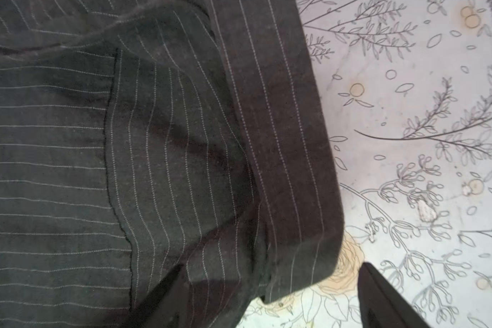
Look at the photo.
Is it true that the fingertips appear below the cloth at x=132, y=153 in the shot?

Yes.

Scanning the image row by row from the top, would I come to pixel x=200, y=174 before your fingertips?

Yes.

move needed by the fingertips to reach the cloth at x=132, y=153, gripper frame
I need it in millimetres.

87mm left, 13mm up and 72mm forward in the gripper frame.

